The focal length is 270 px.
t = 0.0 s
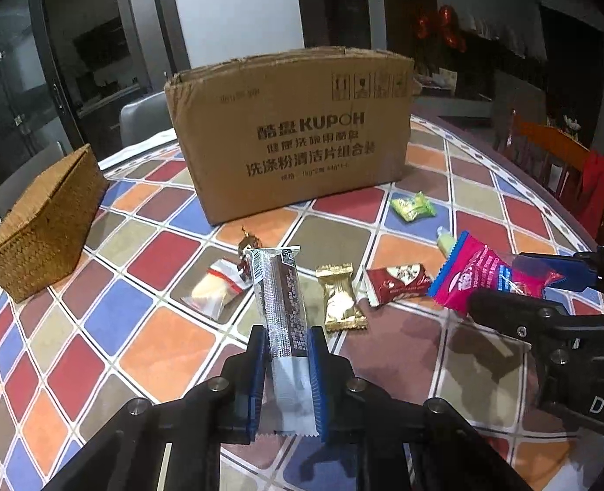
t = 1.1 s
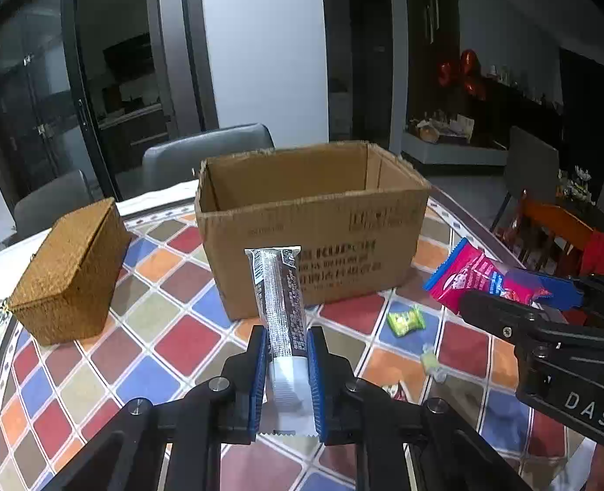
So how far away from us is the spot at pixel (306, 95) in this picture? 127.0 centimetres
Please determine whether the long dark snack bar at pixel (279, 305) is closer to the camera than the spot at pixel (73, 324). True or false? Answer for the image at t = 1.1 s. true
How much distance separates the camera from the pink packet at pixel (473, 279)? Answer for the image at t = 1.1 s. 12.2 centimetres
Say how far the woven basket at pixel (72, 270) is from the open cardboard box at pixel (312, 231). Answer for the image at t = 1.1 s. 30.9 centimetres
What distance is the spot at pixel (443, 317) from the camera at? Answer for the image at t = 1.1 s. 29.9 centimetres
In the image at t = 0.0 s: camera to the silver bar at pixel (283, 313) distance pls 12.2 centimetres
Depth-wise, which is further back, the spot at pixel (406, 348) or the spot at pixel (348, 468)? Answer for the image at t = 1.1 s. the spot at pixel (406, 348)
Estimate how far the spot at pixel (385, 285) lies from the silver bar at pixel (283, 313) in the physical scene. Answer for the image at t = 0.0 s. 9.3 centimetres
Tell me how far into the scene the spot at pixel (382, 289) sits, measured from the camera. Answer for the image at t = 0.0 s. 18.4 centimetres
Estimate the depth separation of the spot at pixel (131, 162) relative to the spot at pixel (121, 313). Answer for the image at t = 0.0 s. 26.2 centimetres
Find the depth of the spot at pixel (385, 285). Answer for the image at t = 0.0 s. 18.4 centimetres
